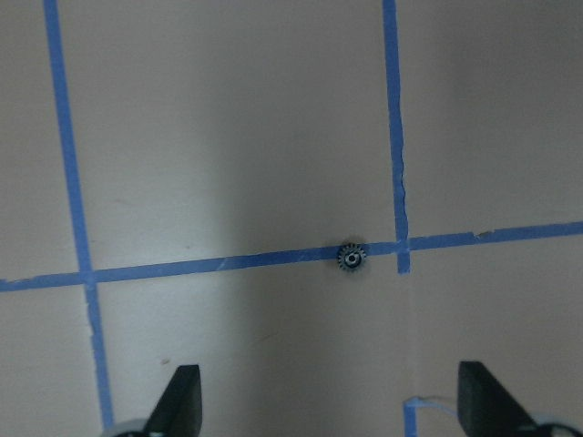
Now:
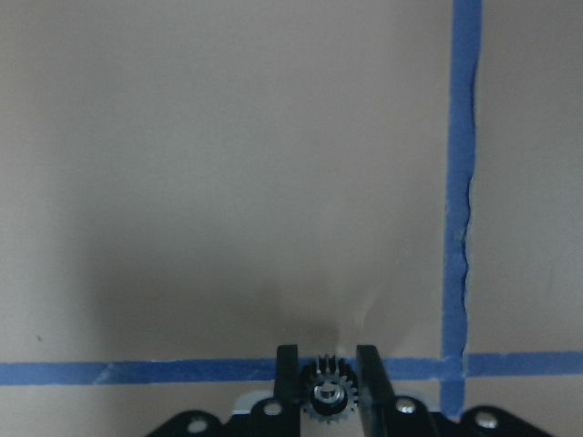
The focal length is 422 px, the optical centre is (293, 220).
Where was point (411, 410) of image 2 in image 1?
on the gripper
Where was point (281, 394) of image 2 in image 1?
on the gripper
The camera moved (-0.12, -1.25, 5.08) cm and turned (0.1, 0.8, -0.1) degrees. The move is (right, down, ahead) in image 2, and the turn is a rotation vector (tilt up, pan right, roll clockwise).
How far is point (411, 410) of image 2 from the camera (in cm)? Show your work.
Same point in image 1: it moves with the camera, so can't triangulate
Estimated depth ≈ 11.1 cm
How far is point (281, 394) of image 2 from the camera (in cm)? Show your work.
Same point in image 1: it moves with the camera, so can't triangulate
Estimated depth ≈ 12.2 cm
